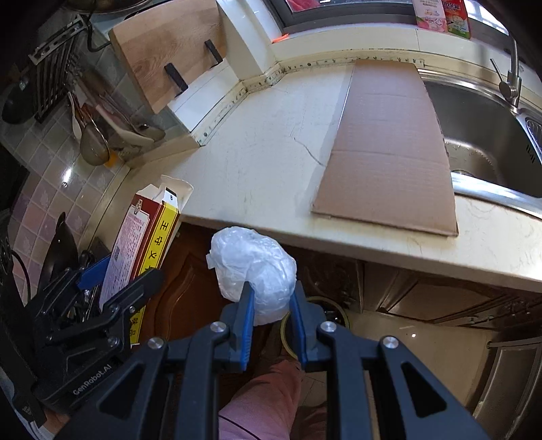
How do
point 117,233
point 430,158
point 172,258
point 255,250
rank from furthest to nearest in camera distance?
point 117,233 → point 172,258 → point 430,158 → point 255,250

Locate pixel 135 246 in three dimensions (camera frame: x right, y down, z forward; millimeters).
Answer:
(-99, 10, 127)

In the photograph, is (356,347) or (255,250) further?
(255,250)

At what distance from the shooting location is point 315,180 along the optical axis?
0.847ft

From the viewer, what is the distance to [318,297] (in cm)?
70.1

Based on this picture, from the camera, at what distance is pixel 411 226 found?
0.17 m

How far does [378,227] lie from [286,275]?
0.427 feet

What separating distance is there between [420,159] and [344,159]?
0.337 ft

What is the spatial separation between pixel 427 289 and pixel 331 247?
0.764 feet

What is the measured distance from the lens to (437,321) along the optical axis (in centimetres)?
51.4

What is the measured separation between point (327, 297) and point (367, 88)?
23.98 inches

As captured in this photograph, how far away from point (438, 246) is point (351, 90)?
0.33 m

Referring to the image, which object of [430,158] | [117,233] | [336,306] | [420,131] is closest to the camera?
[430,158]

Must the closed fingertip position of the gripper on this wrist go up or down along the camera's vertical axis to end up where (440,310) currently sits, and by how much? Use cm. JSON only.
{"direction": "down", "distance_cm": 16.1}

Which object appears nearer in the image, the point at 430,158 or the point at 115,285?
the point at 115,285

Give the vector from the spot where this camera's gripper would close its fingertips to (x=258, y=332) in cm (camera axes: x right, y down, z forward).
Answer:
(-5.5, 38.9, 68.2)

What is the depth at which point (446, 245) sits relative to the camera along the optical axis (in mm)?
152

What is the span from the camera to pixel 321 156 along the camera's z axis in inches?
10.79

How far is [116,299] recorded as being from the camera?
0.10 m

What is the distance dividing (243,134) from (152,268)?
0.35 m

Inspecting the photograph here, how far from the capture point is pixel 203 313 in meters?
0.52

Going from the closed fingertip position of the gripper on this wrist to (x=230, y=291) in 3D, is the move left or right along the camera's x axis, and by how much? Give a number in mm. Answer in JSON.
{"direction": "left", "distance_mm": 27}

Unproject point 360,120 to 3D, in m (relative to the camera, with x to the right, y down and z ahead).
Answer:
(0.138, -0.174, 0.267)

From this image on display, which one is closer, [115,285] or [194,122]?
[115,285]

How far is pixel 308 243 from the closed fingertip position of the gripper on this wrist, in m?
0.12

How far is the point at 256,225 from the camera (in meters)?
0.26

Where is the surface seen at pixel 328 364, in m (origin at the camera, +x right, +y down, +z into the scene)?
(0.021, 0.048, 0.063)
